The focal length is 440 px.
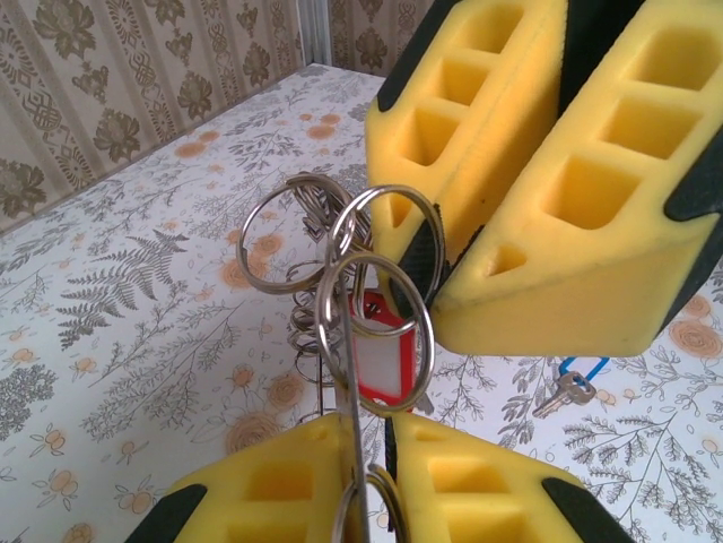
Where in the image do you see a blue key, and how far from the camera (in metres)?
[571, 387], 0.329 metres

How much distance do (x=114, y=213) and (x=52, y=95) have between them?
157 mm

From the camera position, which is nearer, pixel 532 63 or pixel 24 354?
pixel 532 63

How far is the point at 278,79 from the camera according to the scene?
79.6 centimetres

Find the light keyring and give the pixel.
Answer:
[339, 243]

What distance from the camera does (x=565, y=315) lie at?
6.7 centimetres

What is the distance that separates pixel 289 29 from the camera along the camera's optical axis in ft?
2.606

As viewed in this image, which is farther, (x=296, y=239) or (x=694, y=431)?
(x=296, y=239)

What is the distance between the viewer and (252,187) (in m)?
0.532

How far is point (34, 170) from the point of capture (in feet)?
1.702

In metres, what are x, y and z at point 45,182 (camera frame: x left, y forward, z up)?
(0.391, 0.533, 0.109)

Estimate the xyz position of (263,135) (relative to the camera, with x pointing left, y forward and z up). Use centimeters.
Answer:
(14.4, 62.4, 19.5)

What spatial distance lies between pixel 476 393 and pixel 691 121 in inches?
11.60

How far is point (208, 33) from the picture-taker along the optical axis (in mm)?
653

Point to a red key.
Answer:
(379, 364)

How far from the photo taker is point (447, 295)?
0.070 metres

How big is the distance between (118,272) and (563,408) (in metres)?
0.419

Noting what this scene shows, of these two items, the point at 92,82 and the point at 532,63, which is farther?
the point at 92,82

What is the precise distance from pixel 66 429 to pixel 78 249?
8.46 inches

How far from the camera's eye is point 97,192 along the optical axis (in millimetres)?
532
